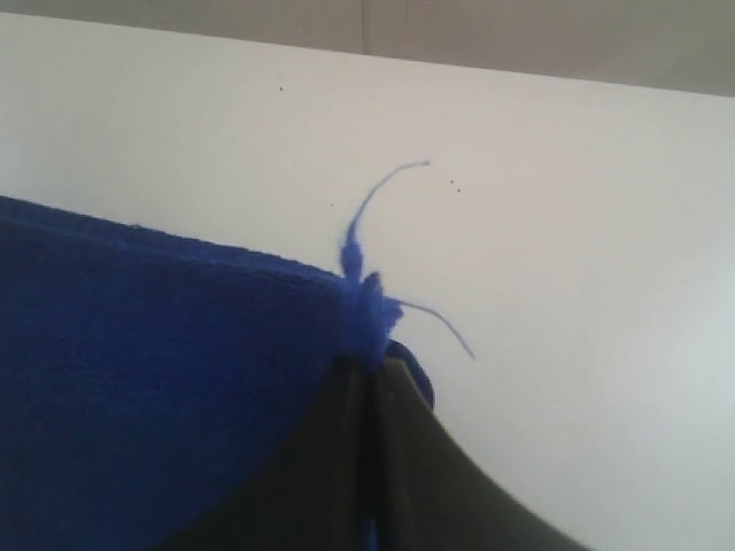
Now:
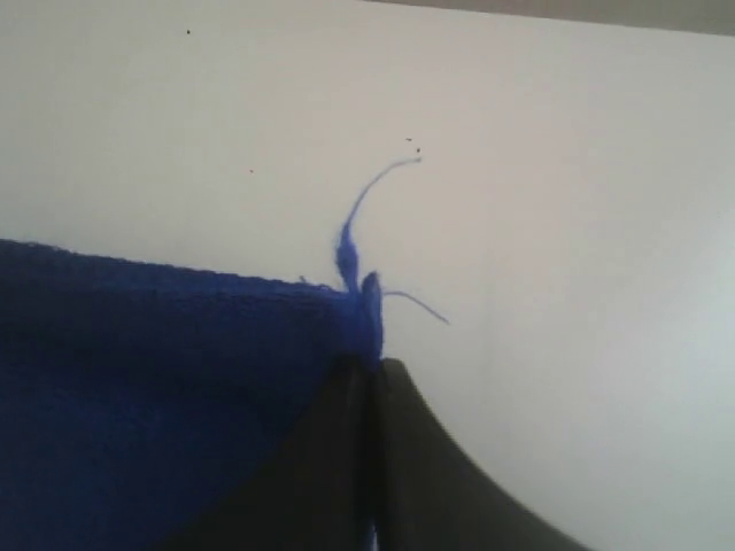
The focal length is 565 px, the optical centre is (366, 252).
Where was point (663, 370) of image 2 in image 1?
[636, 365]
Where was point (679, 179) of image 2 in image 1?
[665, 218]
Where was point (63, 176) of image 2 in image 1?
[197, 207]
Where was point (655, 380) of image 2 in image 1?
[629, 372]
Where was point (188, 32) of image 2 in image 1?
[280, 89]
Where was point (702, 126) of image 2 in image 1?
[689, 173]
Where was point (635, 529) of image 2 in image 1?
[605, 473]
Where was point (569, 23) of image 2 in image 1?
[587, 81]
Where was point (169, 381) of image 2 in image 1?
[283, 360]
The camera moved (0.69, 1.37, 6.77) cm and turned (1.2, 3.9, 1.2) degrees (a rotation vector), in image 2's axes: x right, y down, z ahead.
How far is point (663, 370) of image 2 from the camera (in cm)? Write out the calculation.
In image 1: (636, 365)
Lens distortion: small
Corrected for the turn = (636, 365) rotated by (-1.2, -3.9, -1.2) degrees = (594, 369)
Shift in x = 594 - 663 = -69 px
Pixels from centre = 594 - 366 = 228 px
Depth = (focal length * move right - pixels from centre * move ahead) / shift = (565 * 0.69 - 228 * 6.77) / (-69) = (389.85 - 1543.56) / (-69) = -1153.71 / (-69) = 16.7 cm
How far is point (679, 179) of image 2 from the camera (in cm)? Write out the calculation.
In image 1: (665, 218)
Lens distortion: small
Corrected for the turn = (665, 218) rotated by (-1.2, -3.9, -1.2) degrees = (616, 225)
Shift in x = 616 - 679 = -63 px
Pixels from centre = 616 - 366 = 250 px
Depth = (focal length * move right - pixels from centre * move ahead) / shift = (565 * 0.69 - 250 * 6.77) / (-63) = (389.85 - 1692.5) / (-63) = -1302.65 / (-63) = 20.7 cm
